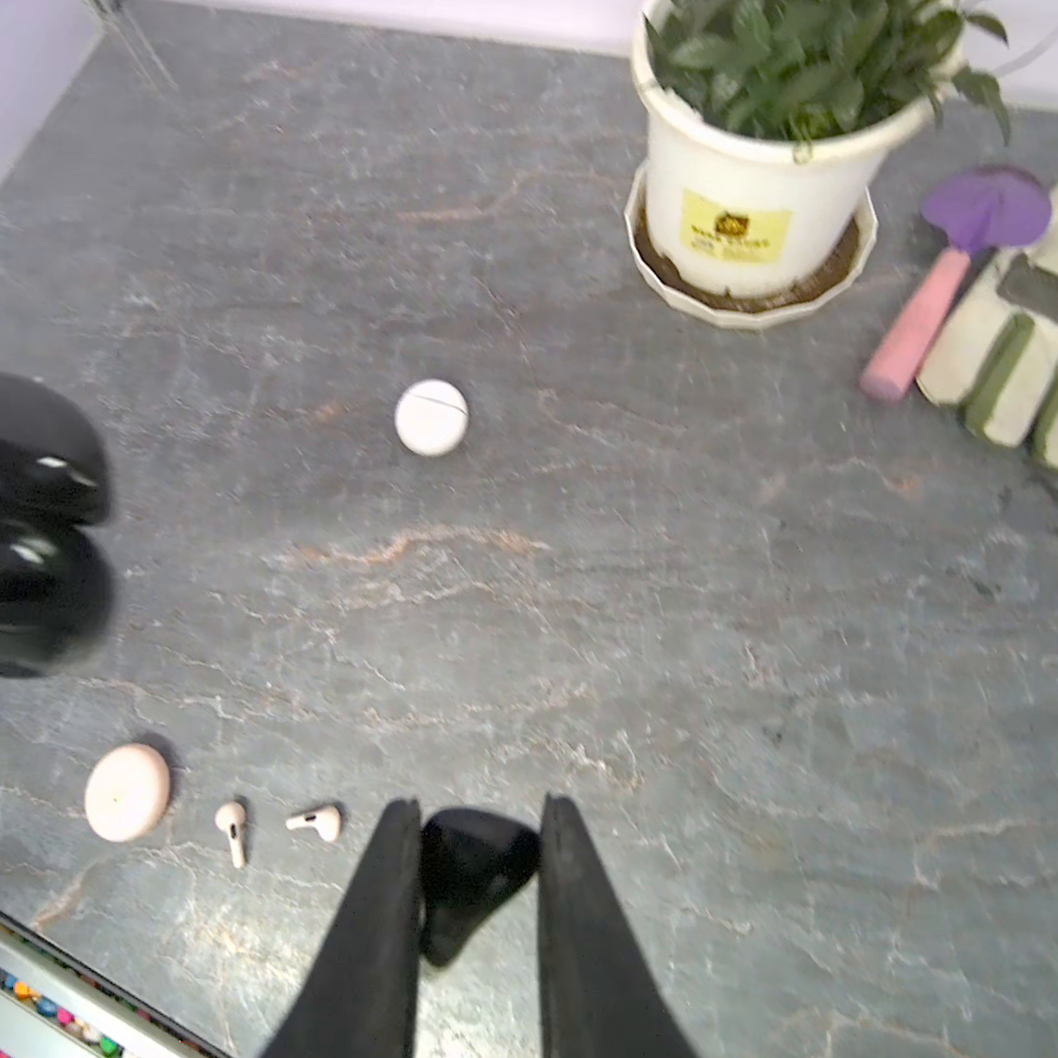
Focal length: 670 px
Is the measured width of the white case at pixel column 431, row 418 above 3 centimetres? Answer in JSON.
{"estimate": true}
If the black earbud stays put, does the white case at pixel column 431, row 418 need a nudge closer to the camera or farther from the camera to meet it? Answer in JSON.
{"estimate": "closer"}
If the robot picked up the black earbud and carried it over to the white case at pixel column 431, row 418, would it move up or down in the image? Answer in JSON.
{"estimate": "up"}
